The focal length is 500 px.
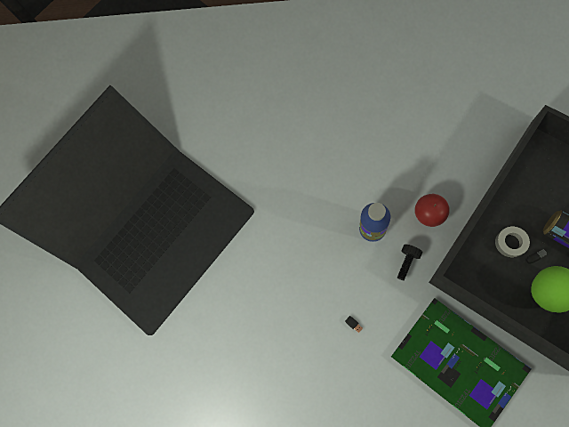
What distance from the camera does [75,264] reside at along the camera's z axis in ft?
3.468

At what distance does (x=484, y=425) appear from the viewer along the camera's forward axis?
0.900 m

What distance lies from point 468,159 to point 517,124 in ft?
0.416

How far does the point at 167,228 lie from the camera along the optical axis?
3.487 ft

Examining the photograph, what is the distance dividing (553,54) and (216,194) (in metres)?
0.775

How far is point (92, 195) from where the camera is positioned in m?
1.023

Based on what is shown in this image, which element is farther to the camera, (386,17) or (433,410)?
(386,17)

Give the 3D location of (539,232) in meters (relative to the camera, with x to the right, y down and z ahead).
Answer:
(0.492, 0.037, 0.985)

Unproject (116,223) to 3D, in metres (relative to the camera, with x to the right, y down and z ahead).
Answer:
(-0.365, 0.022, 1.080)

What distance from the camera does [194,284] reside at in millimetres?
1030

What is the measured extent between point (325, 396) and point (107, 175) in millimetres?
620

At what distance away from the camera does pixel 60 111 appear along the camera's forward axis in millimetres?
1185

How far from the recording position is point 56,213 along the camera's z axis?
992mm

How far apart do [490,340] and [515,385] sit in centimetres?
8.6

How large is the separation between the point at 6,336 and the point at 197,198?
0.503 meters

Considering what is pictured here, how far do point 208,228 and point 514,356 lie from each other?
0.635m

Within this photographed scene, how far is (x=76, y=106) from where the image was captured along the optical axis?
46.60 inches

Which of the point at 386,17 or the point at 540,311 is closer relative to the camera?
the point at 540,311

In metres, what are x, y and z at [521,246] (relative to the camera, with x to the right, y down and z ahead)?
(0.448, 0.063, 0.963)

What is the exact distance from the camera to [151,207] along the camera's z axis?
1079 millimetres
